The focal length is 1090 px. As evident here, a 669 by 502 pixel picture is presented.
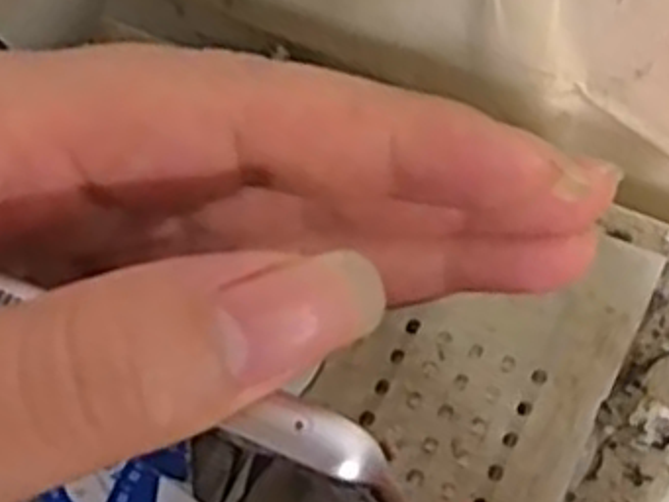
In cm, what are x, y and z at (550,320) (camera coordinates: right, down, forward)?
(6.3, 2.0, 31.1)

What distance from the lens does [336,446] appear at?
140mm

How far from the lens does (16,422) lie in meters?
0.131

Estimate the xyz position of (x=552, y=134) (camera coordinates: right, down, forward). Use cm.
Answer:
(10.7, -5.6, 52.8)

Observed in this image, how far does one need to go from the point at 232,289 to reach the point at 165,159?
0.030 meters

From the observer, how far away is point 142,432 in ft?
0.441

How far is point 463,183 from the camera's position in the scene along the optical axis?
0.541 ft

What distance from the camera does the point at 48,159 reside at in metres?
0.157

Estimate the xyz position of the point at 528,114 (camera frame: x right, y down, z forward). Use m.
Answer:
(0.093, -0.064, 0.517)

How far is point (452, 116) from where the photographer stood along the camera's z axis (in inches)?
6.37

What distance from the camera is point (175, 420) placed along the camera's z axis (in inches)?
5.34

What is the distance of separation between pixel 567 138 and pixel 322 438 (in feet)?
1.369

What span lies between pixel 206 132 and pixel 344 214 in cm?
3.1

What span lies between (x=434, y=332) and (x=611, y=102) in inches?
8.69

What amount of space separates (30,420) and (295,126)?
54 mm

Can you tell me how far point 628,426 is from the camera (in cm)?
34.3

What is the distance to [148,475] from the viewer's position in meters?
0.425

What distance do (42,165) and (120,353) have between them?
0.122 ft
